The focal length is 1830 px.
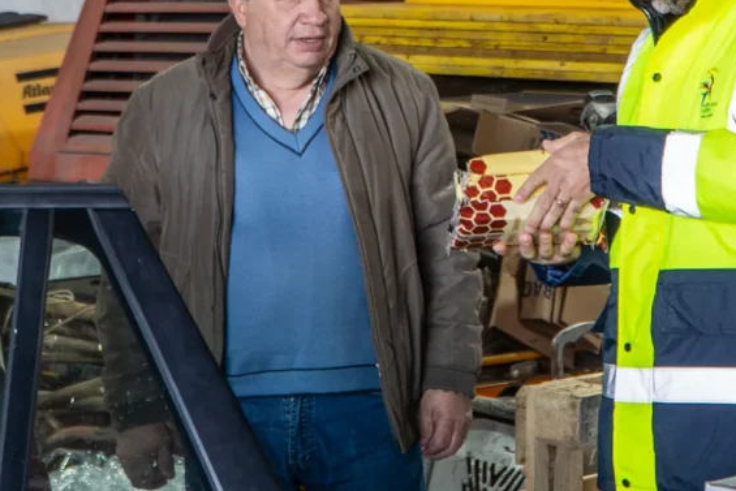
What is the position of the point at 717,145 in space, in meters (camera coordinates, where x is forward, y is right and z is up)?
(2.77, 0.53, 0.15)

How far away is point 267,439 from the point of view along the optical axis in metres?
3.44

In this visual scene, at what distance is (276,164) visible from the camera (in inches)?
136

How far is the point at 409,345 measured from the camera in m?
3.51

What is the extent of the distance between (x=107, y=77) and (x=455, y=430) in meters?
4.37

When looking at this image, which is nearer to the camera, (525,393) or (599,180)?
(599,180)

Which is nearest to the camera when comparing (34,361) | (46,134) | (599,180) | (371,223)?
(34,361)

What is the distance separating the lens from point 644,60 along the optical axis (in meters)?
3.13

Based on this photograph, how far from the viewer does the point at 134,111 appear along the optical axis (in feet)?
11.8

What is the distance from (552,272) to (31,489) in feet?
4.96

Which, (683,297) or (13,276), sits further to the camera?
(683,297)

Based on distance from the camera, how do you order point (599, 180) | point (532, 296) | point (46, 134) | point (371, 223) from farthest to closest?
point (46, 134) > point (532, 296) > point (371, 223) > point (599, 180)

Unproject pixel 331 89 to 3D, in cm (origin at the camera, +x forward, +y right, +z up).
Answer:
(347, -7, 30)

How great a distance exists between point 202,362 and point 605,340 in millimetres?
1211

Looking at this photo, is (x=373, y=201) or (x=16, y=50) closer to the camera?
(x=373, y=201)

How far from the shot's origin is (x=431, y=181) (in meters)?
3.59

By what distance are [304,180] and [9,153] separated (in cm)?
499

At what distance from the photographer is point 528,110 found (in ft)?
21.0

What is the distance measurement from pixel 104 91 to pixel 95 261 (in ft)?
18.2

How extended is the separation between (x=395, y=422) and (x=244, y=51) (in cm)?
78

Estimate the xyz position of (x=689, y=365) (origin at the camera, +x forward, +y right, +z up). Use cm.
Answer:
(294, 52, -19)

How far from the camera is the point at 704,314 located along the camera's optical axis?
2.92m

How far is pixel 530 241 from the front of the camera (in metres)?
3.13
